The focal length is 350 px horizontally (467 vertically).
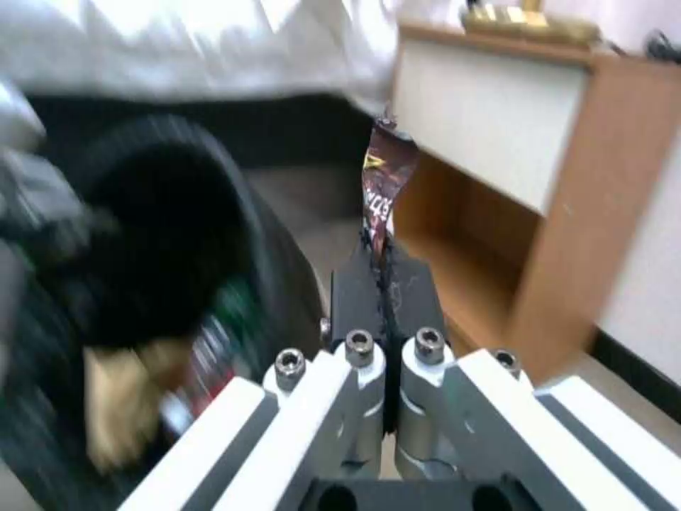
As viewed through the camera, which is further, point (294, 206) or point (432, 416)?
point (294, 206)

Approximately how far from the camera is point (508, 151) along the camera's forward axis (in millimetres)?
524

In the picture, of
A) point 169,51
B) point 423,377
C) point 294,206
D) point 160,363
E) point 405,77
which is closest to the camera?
point 423,377

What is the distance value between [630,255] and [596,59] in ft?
1.339

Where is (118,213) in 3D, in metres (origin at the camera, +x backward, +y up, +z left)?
(-0.385, 0.036, 0.249)

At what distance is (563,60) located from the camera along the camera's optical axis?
17.24 inches

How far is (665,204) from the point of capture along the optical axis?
623 mm

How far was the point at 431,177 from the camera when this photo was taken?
892mm

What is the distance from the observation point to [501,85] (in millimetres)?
516

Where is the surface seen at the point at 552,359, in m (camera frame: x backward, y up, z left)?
(-0.697, -0.157, -0.427)

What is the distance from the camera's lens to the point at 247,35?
0.594 meters

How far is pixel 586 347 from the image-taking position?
29.96 inches

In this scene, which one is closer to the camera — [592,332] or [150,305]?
[150,305]

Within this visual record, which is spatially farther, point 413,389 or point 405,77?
point 405,77

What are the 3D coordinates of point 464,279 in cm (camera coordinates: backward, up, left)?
(-76.8, -3.8, -27.3)

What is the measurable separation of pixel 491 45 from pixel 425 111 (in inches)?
6.31

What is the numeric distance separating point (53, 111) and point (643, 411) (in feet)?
3.626

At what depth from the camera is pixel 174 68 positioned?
0.575 metres

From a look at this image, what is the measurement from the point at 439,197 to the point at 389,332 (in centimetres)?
87.5

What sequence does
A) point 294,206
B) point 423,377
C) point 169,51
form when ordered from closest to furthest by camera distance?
1. point 423,377
2. point 169,51
3. point 294,206

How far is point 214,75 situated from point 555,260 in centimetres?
62.5

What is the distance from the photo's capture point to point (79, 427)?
0.345 metres

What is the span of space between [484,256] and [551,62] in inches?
18.05
